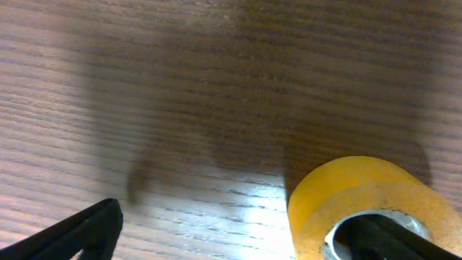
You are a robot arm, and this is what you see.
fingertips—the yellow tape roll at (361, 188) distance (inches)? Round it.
roughly 2 in

